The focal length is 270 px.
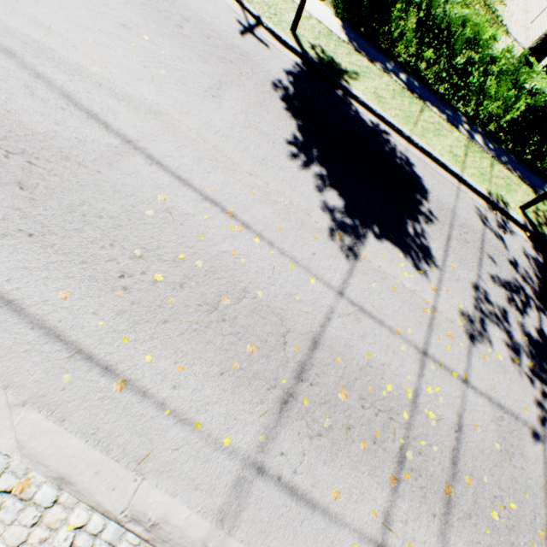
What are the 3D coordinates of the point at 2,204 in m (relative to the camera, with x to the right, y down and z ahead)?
(-3.33, -0.84, 3.35)

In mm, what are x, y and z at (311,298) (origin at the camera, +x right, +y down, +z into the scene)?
(600, 398, 4316)

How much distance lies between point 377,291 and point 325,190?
7.27ft

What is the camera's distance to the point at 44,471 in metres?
2.56

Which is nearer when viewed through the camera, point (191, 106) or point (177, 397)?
point (177, 397)

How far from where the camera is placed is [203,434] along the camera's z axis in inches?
122

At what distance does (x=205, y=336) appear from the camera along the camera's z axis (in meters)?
3.54

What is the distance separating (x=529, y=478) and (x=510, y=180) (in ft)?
25.7

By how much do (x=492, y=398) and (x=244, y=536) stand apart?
4.61 m

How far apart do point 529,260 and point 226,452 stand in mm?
8500

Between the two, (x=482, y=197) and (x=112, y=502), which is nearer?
(x=112, y=502)

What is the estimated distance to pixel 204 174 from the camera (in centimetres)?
456

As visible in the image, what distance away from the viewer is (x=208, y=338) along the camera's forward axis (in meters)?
3.54

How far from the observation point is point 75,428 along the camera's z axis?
2.75 meters

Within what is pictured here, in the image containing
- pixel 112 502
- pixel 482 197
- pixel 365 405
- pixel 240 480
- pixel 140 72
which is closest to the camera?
pixel 112 502

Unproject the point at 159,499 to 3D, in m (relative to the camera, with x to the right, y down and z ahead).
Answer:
(-1.15, 2.28, 2.75)

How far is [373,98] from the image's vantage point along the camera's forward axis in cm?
736

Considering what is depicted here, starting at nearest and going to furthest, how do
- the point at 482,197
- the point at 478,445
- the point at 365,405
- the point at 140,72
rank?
the point at 365,405, the point at 478,445, the point at 140,72, the point at 482,197

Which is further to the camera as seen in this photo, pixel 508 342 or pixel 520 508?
pixel 508 342

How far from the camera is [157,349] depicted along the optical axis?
3291 mm

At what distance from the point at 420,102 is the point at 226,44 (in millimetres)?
5880

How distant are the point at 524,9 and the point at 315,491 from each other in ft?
116

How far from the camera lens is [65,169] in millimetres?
3795
